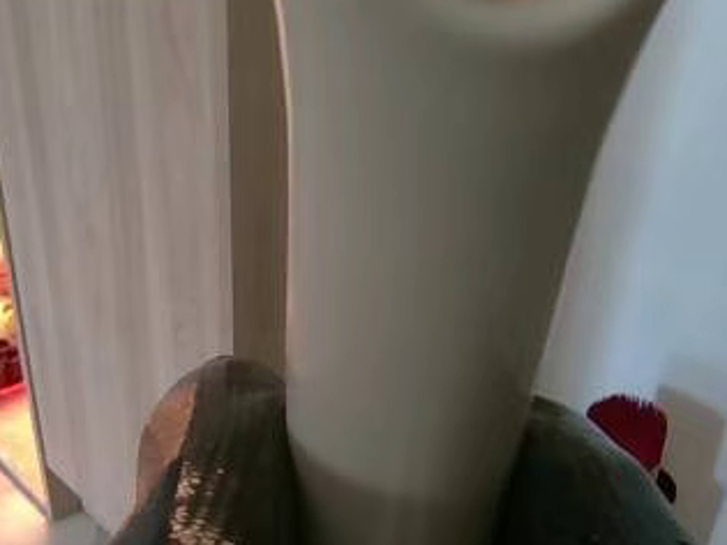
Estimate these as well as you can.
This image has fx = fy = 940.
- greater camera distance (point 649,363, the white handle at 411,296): point 649,363
